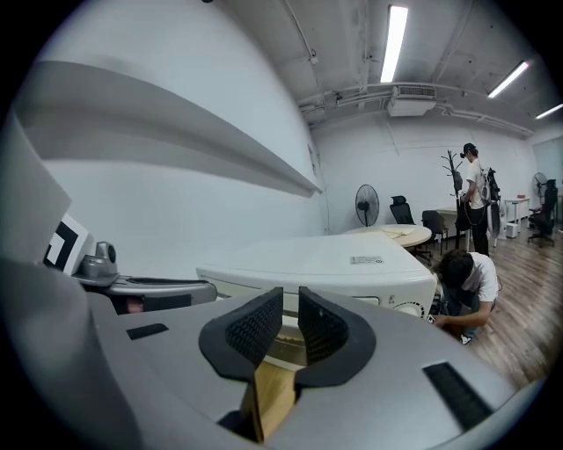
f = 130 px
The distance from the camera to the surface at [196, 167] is 17.5 in.
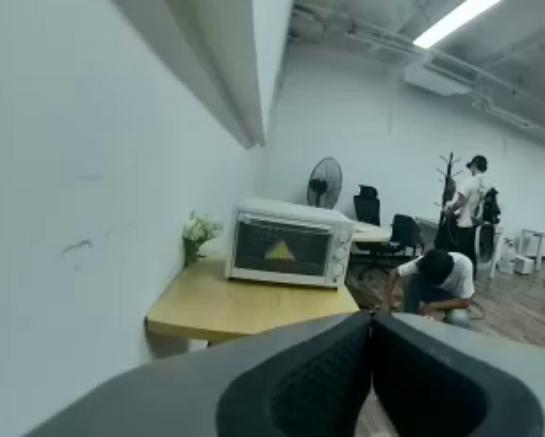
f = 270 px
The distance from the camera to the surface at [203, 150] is 42.1 in.
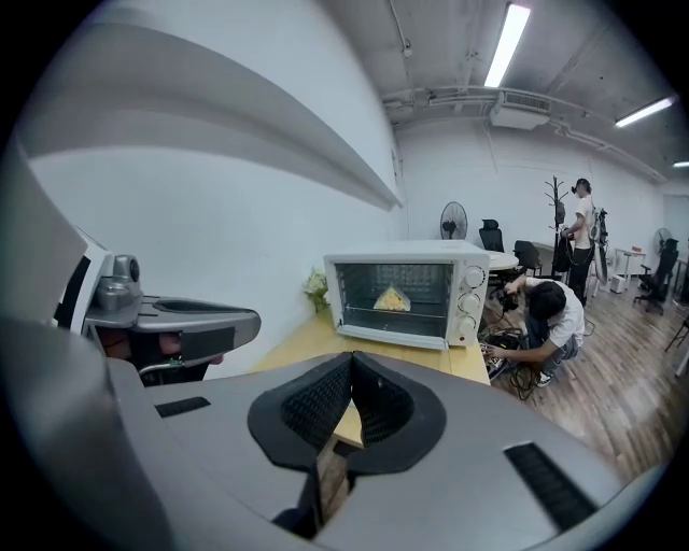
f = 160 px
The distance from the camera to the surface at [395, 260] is 15.0 in.
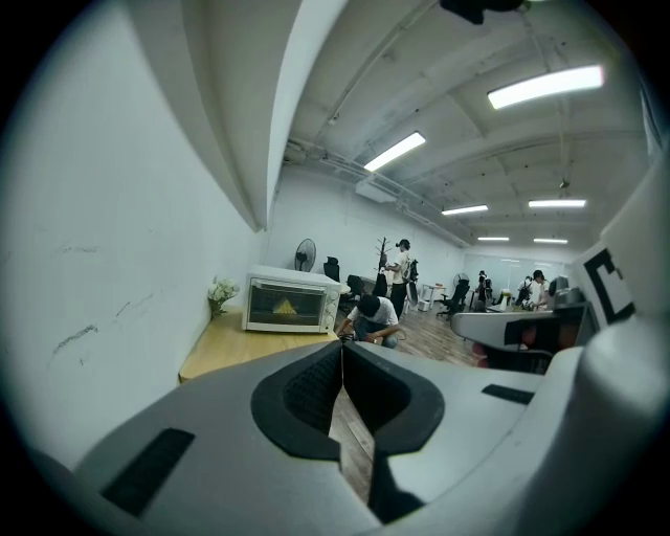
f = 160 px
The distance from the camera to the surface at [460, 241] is 204.6 in.
